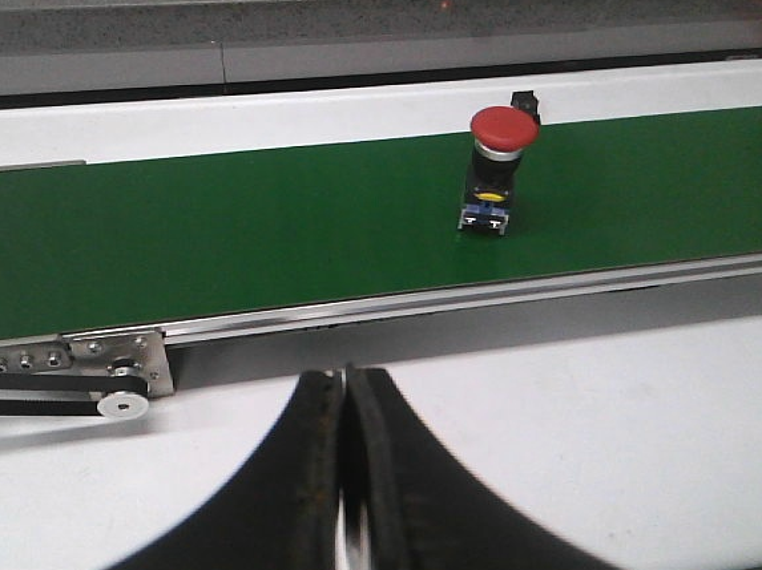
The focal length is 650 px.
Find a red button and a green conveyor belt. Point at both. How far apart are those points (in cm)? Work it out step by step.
Red button: pixel (506, 129), depth ~ 36.5 cm
Green conveyor belt: pixel (65, 249), depth ~ 40.4 cm
Offset across the image ~ 27.0 cm
Depth offset = 40.4 - 36.5 = 3.9 cm
Total distance = sqrt(offset across the image**2 + depth offset**2) = sqrt(27.0**2 + 3.9**2) = 27.3 cm
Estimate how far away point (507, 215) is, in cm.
39.9
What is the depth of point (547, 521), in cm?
36.3
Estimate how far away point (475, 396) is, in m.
0.415
